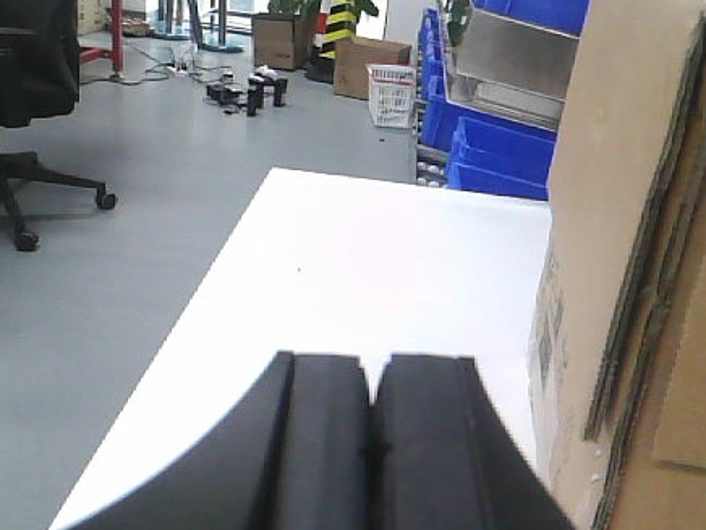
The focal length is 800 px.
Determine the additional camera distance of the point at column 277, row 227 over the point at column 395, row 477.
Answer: 23.5 inches
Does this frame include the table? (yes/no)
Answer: yes
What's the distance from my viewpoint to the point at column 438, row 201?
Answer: 30.8 inches
